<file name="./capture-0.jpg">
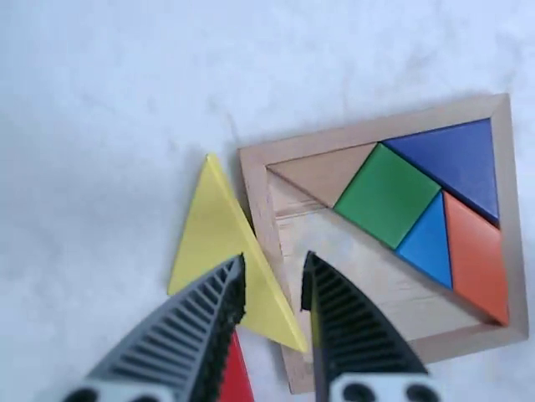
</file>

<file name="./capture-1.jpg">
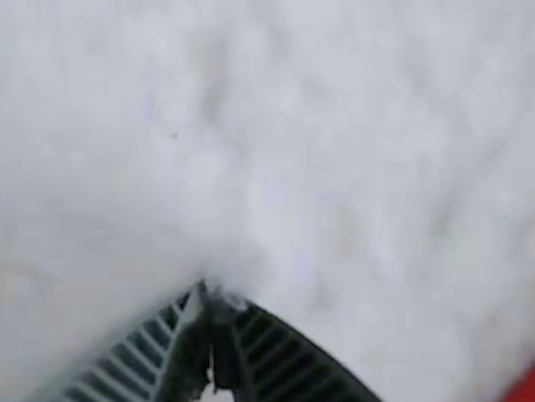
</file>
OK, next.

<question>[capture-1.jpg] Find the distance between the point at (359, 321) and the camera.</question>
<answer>0.115 meters</answer>
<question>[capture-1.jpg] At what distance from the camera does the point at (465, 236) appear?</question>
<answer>0.112 meters</answer>
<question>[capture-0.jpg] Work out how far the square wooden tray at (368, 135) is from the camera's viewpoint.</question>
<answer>0.162 meters</answer>
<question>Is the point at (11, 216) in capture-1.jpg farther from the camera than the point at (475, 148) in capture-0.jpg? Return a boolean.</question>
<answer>False</answer>
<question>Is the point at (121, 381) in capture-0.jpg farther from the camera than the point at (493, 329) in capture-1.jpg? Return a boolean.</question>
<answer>False</answer>
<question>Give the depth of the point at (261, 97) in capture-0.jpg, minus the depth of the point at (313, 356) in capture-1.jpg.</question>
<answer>0.063 meters</answer>
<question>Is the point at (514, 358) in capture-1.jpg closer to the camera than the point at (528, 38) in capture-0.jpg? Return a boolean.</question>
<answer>True</answer>
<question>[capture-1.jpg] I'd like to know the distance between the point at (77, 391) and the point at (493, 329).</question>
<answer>0.071 meters</answer>
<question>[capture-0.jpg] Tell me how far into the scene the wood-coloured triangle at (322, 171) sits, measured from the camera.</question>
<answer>0.164 meters</answer>
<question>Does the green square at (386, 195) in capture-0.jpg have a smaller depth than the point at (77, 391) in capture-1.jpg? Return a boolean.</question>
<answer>False</answer>
